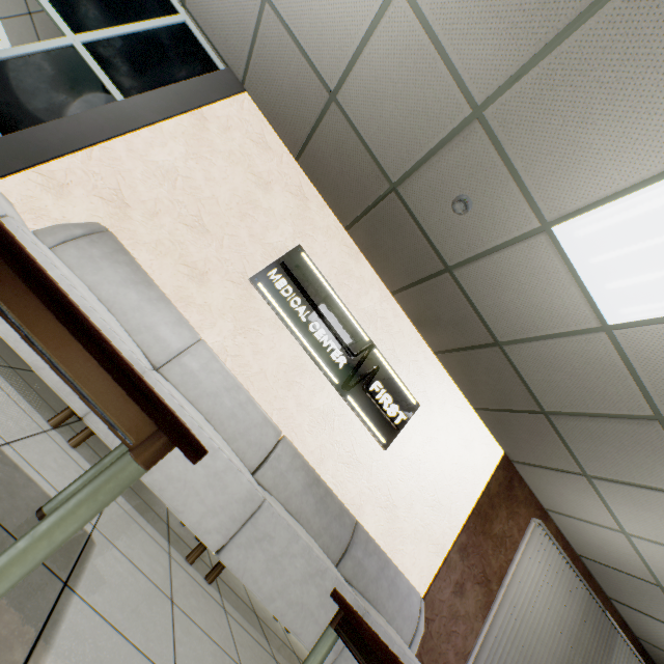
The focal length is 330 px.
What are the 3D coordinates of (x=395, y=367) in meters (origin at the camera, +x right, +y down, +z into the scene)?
(0.80, 0.45, 4.18)

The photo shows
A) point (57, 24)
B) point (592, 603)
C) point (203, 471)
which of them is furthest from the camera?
point (592, 603)

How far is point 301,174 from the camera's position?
402 centimetres

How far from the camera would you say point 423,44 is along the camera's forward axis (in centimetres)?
238

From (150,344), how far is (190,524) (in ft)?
4.60

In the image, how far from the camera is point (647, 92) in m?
1.82

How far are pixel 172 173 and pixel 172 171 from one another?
0.07 feet

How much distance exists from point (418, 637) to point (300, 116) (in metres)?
5.57

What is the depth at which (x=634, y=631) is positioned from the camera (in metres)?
5.38

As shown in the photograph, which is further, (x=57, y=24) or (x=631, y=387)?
(x=57, y=24)

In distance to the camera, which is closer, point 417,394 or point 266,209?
point 266,209

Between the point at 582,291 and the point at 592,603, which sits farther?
the point at 592,603

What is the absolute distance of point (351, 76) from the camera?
2.89 m

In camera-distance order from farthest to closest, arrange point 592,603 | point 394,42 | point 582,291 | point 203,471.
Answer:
point 592,603, point 582,291, point 394,42, point 203,471

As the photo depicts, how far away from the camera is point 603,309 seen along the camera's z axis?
2.66 m

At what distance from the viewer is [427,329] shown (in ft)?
13.9

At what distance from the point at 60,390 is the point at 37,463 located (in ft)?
2.04

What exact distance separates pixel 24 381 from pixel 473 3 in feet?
12.3

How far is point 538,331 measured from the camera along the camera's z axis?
10.4ft

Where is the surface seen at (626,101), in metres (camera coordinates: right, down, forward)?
(1.67, -1.31, 1.89)

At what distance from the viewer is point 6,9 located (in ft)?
15.2

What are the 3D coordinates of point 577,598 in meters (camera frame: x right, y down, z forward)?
(3.53, 3.83, 4.78)

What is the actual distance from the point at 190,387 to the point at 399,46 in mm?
3138
